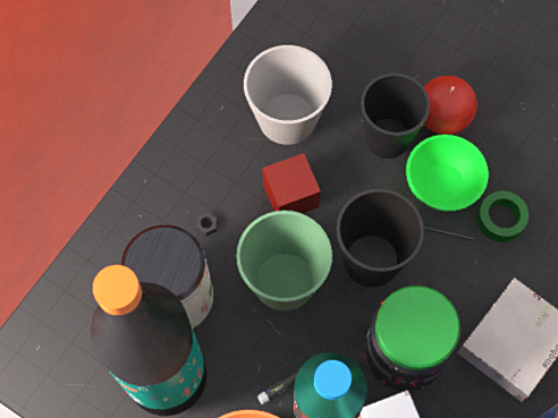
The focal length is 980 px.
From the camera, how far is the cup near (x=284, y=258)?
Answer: 97.0 cm
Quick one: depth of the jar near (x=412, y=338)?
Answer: 83.9 cm
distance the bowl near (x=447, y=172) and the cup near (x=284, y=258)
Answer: 19.1 cm
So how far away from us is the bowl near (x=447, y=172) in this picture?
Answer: 100.2 cm
